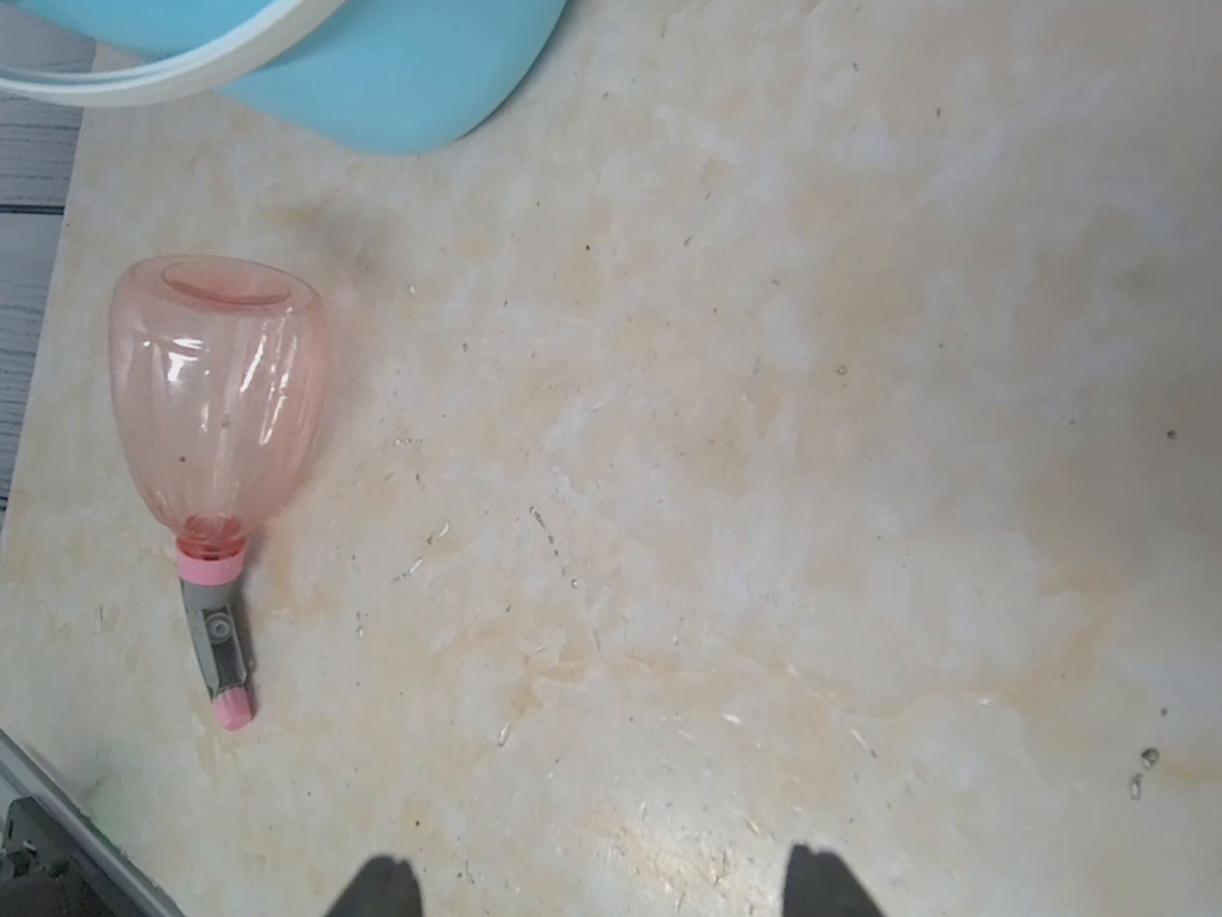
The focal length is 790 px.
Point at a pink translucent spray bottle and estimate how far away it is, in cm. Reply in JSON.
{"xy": [214, 326], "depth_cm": 30.6}
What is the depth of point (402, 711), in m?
0.314
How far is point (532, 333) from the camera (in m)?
0.296
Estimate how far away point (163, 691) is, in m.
0.418
